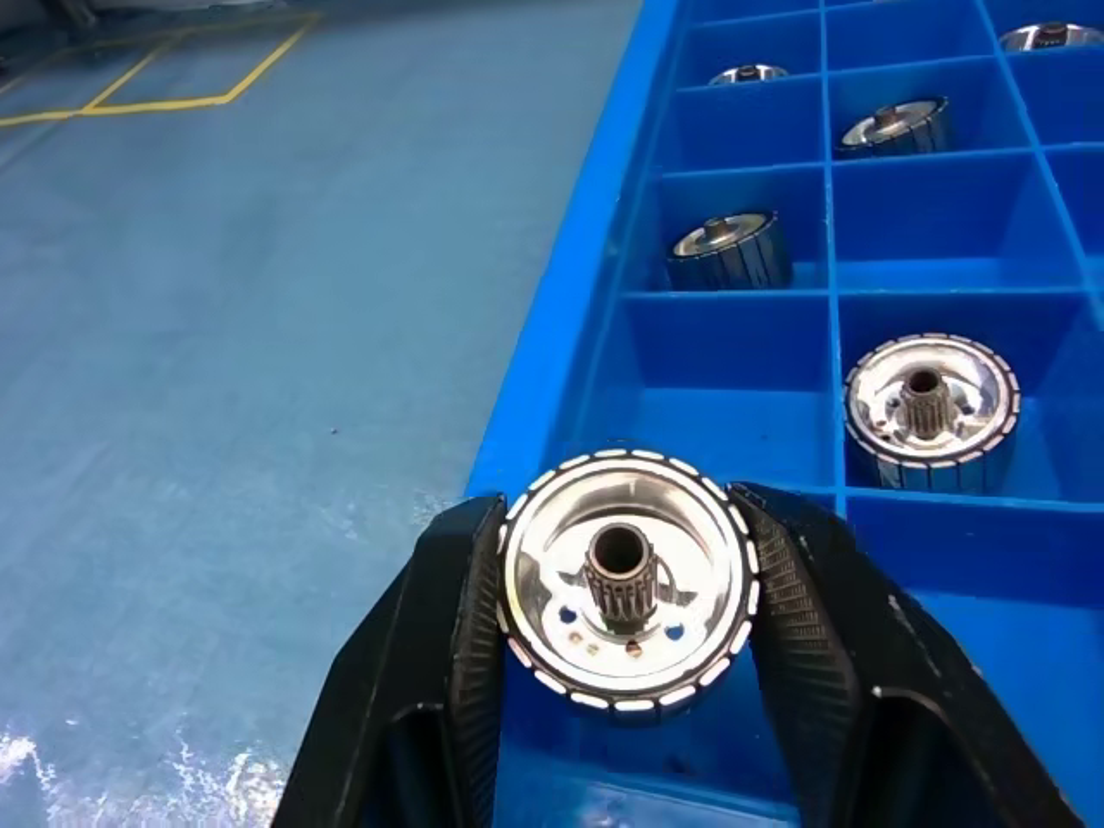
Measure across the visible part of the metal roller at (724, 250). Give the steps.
Physical size ≈ 3.2 cm
Edges: (671, 250), (785, 250)
Apparent size = 785 − 671 = 114 px
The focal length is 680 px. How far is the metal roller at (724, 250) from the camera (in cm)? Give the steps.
Distance = focal length × physical size / apparent size = 680 × 3.2 / 114 = 19.1 cm
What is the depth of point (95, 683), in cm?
18.8
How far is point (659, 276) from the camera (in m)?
0.21
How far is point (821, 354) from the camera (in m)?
0.17
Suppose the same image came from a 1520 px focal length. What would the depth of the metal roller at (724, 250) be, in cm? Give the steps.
Distance = focal length × physical size / apparent size = 1520 × 3.2 / 114 = 42.7 cm
